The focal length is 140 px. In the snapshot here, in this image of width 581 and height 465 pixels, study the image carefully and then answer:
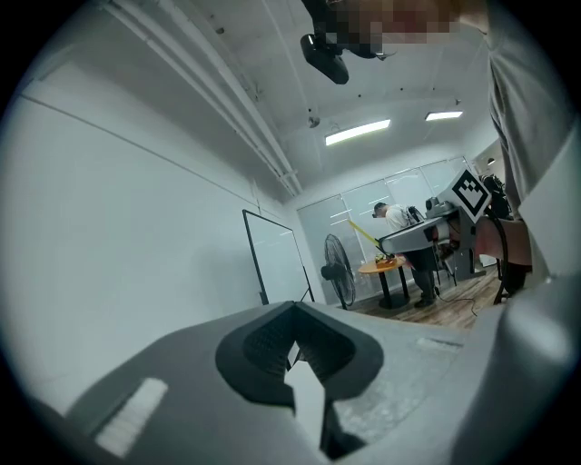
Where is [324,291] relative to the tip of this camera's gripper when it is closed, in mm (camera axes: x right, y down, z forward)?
(680, 1149, 2555)

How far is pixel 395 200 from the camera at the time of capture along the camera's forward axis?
7.810ft

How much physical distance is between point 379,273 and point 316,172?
243.2 cm

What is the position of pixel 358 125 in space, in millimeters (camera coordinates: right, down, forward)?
(985, -1595, 1588)

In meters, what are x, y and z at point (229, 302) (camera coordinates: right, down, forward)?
(-0.433, 0.483, 0.852)

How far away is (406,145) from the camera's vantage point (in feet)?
7.568

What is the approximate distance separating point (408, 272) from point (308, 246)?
2154 mm

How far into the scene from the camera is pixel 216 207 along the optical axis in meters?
1.070

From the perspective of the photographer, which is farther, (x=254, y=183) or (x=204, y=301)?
(x=254, y=183)

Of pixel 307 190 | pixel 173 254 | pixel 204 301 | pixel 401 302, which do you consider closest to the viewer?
pixel 173 254

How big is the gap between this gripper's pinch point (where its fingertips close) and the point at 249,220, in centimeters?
88.3

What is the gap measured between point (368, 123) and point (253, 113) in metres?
1.638

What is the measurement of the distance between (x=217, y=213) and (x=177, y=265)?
1.860 ft

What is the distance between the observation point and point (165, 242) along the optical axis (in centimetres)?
58.1

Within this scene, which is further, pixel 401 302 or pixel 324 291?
pixel 324 291

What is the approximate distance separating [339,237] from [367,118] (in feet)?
8.414

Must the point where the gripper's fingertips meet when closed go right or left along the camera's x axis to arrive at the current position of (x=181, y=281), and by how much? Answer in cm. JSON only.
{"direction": "left", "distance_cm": 59.8}

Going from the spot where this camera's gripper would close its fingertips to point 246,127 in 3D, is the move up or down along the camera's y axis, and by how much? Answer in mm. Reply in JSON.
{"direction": "up", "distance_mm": 1166}

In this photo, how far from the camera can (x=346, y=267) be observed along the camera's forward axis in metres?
1.343

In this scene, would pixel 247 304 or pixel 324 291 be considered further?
pixel 324 291

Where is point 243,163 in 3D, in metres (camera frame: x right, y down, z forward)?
(-0.729, -1.092, 1.908)

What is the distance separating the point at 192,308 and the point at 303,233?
2472mm

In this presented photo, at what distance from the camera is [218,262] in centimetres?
90.3

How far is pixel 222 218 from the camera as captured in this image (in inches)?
43.60

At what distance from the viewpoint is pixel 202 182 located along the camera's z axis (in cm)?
99.0

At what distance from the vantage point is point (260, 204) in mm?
1983

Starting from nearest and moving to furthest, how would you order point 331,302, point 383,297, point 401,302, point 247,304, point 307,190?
1. point 247,304
2. point 401,302
3. point 383,297
4. point 331,302
5. point 307,190
